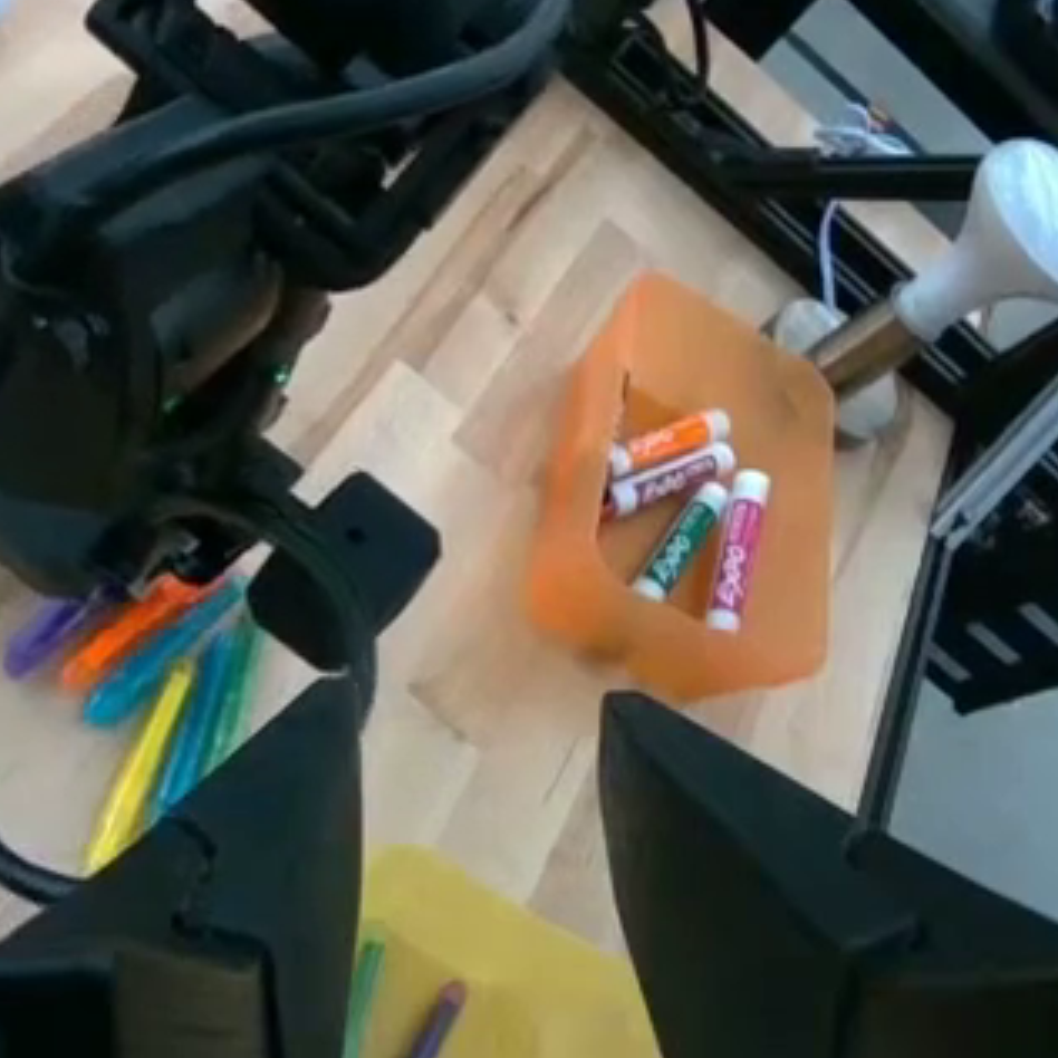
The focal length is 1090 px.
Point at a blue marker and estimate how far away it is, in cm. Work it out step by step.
Location: (122, 698)
Edge pixels: (93, 721), (238, 577)
Span in pixels = sqrt((238 - 93)^2 + (721 - 577)^2) = 204 px
True span ≈ 7.7 cm
Depth = focal length * true span / span in pixels = 1090 * 7.7 / 204 = 41.1 cm
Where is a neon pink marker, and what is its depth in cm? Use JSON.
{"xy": [754, 487], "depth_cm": 57.3}
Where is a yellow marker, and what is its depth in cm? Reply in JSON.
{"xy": [142, 765], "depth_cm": 38.4}
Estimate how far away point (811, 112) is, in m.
0.799
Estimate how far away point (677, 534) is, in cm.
54.4
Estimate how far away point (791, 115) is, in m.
0.779
